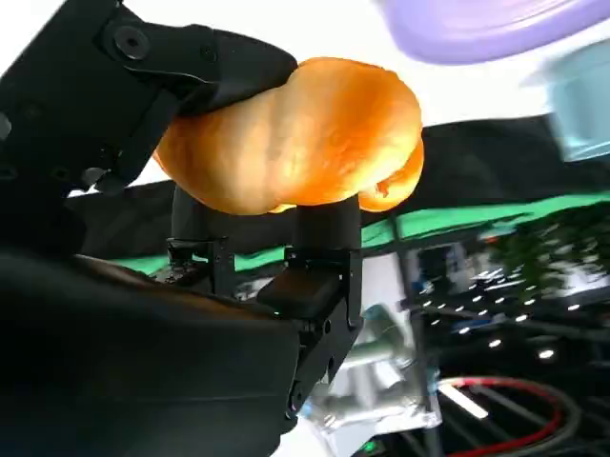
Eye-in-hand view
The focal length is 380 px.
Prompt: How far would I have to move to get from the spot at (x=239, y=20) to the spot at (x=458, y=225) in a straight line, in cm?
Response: 91.9

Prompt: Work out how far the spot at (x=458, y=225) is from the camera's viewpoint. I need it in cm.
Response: 101.2

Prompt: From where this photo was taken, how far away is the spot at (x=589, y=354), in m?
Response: 4.004

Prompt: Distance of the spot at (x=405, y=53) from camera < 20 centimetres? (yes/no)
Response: No.

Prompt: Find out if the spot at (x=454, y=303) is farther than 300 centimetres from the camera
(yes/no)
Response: Yes.

